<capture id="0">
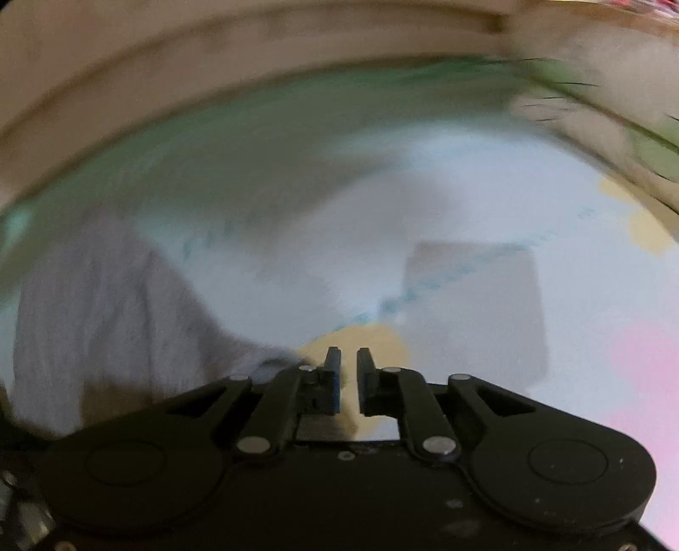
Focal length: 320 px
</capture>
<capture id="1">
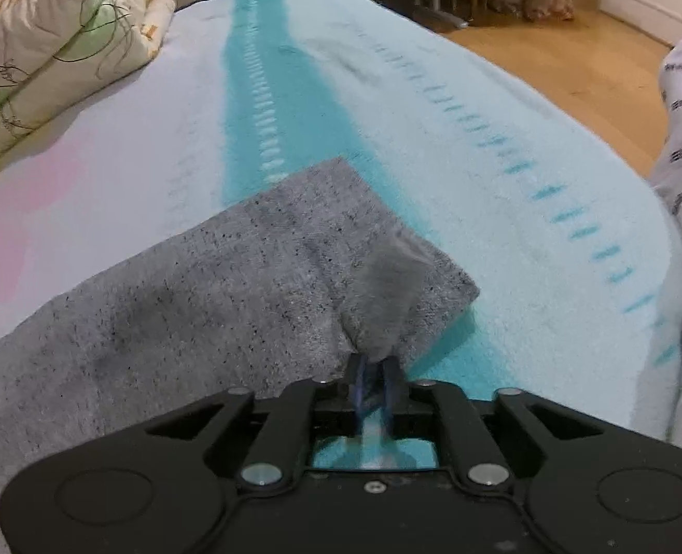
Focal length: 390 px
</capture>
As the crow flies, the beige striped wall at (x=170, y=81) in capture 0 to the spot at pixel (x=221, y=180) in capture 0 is 32.2 centimetres.
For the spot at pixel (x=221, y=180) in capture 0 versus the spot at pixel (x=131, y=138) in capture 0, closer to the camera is the spot at pixel (x=221, y=180) in capture 0.
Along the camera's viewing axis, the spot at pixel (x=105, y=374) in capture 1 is 19.6 centimetres out.
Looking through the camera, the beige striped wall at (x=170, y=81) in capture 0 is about 44.1 centimetres away.
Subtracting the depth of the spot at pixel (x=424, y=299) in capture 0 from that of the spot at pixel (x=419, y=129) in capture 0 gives 18.4 centimetres.
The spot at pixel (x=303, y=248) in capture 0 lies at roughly 26.2 centimetres from the camera.
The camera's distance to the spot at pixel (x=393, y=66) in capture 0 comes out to 60.3 centimetres.
